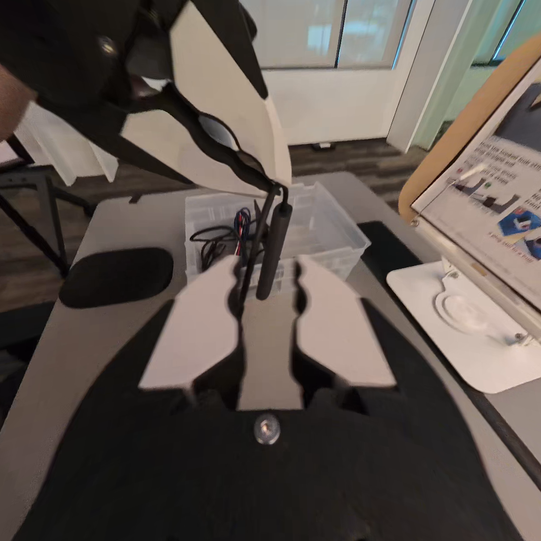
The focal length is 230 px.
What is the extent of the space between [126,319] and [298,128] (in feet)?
9.78

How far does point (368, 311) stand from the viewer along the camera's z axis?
0.09m

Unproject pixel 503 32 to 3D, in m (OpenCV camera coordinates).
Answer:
(2.725, -2.781, 2.652)

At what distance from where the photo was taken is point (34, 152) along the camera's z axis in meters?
2.14

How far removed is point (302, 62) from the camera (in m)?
2.33

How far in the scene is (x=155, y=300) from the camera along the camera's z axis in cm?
40.1

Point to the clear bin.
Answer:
[336,234]

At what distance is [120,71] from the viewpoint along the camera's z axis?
9.6 cm

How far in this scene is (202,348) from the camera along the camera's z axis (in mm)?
73

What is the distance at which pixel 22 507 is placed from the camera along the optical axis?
0.23m

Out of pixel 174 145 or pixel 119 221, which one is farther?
pixel 119 221

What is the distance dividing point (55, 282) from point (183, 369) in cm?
177.8

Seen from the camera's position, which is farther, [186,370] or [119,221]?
[119,221]

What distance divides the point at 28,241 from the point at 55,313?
1801 mm

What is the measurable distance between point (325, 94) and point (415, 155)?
1.32 meters

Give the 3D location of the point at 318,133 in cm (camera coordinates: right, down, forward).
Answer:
(59.4, -169.1, 280.6)

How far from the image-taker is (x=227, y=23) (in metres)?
0.09
